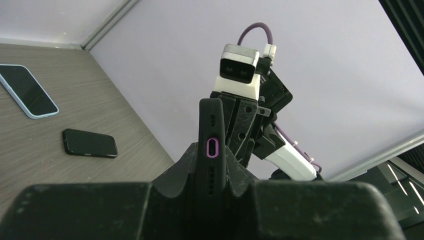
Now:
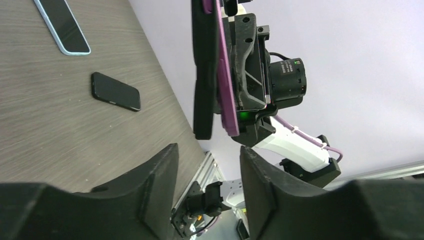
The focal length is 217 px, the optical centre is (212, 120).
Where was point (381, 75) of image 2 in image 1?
[333, 77]
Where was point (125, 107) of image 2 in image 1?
[101, 156]
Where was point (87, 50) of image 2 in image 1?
[55, 110]
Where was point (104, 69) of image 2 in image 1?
[75, 124]
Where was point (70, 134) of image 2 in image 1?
hidden
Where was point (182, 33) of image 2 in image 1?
[148, 75]
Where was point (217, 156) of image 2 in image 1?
hidden
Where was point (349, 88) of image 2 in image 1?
[309, 94]
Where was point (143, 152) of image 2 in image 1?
hidden
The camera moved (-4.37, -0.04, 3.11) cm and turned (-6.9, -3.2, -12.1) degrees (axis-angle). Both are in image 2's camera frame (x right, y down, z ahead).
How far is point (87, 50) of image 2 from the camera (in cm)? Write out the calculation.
Same point in image 1: (55, 110)
Lens distortion: small
With the camera's turn undone = (55, 110) rotated by (6.9, 3.2, 12.1) degrees = (78, 53)
Shift in x = 78 - 87 = -9 px, too small to triangulate
Estimated depth: about 54.0 cm
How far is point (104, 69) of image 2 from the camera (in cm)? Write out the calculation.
Same point in image 1: (75, 124)
Lens distortion: small
With the camera's turn undone = (75, 124) rotated by (6.9, 3.2, 12.1) degrees = (95, 71)
Shift in x = 95 - 104 = -9 px, too small to triangulate
Estimated depth: about 58.4 cm
